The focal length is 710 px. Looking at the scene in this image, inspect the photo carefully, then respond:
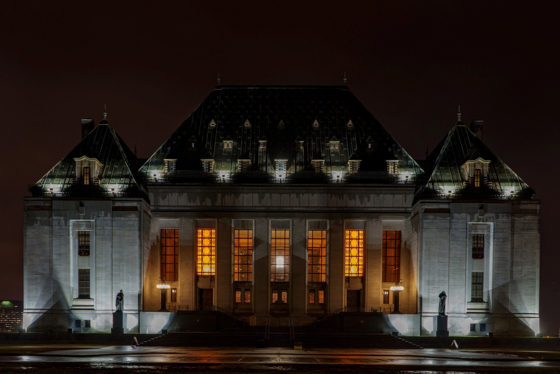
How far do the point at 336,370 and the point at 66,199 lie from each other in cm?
3960

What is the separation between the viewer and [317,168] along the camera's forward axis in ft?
235

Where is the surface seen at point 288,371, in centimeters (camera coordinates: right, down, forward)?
(40, 885, 3394)

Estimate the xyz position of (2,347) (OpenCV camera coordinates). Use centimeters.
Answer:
(-1913, 1108, 4866)

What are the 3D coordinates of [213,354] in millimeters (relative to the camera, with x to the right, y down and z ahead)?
(-4117, 10351, 43562)

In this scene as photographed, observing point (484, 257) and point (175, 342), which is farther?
point (484, 257)

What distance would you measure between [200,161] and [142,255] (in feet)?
39.1

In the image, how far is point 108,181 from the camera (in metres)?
69.2

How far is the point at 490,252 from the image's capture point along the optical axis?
6575 cm

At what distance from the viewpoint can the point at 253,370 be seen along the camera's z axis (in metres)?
34.1

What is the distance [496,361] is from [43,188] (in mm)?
46555

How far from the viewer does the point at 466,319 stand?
6469cm

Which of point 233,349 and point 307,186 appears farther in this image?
point 307,186

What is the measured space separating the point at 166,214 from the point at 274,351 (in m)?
26.7

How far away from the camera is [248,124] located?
74.9m

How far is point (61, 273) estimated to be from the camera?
215 feet

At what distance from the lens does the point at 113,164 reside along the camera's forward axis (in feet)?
230

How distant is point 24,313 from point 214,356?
98.9 feet

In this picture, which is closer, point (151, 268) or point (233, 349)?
point (233, 349)

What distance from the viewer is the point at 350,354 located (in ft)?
148

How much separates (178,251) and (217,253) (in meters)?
3.86
